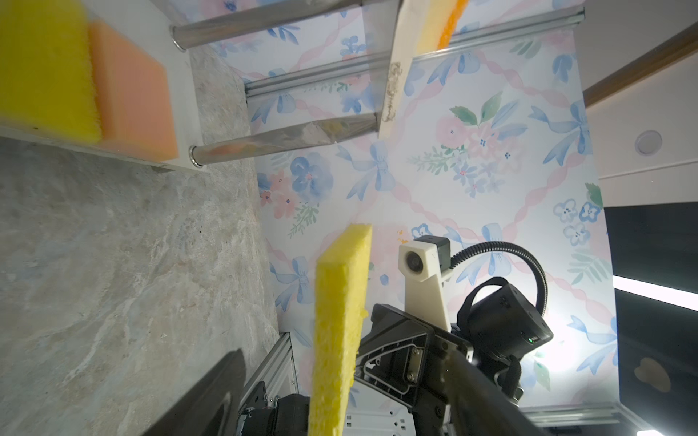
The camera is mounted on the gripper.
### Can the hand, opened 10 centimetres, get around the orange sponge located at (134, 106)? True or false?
true

